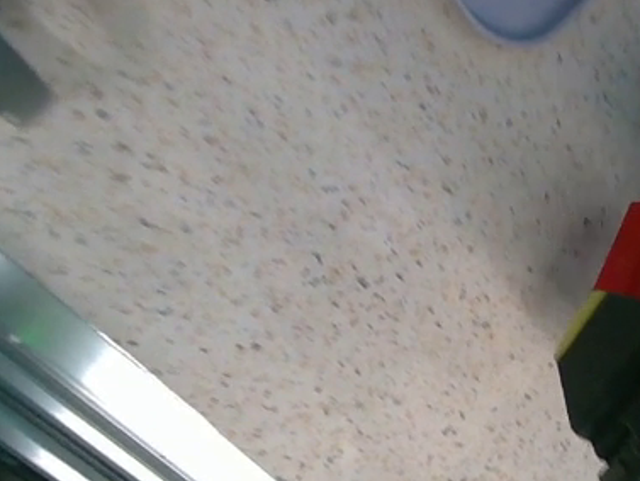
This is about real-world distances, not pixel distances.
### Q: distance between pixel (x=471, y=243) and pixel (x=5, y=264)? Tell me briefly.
My estimate is 18.9cm.

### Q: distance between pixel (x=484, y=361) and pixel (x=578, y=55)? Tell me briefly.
My estimate is 15.3cm.

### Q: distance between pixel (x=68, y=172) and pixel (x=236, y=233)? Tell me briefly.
My estimate is 6.4cm.

